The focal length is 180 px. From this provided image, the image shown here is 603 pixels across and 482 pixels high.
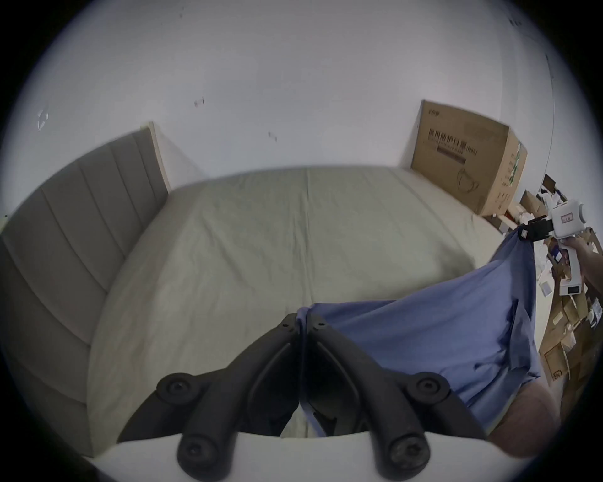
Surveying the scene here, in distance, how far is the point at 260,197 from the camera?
2.052 ft

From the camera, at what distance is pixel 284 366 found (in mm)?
71

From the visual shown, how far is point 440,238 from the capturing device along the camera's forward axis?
1.494ft

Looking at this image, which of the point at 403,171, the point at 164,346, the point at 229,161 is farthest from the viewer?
the point at 403,171

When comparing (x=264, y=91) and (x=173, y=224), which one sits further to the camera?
(x=264, y=91)

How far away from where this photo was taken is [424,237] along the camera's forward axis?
0.457 metres

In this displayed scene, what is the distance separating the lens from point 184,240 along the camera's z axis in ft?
1.492

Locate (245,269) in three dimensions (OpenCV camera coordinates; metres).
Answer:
(-0.123, 0.061, 0.378)

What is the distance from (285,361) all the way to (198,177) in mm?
975

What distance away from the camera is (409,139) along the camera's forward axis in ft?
2.936

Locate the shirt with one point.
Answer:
(440,335)

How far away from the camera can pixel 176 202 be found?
25.60 inches

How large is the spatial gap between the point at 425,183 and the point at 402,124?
39.9 centimetres

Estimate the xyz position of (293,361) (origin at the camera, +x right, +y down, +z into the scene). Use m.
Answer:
(-0.004, 0.063, 0.080)

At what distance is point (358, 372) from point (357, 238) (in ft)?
1.381

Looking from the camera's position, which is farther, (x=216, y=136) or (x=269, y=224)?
(x=216, y=136)

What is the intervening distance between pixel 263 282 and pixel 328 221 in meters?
0.261

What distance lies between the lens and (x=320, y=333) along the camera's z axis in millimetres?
80
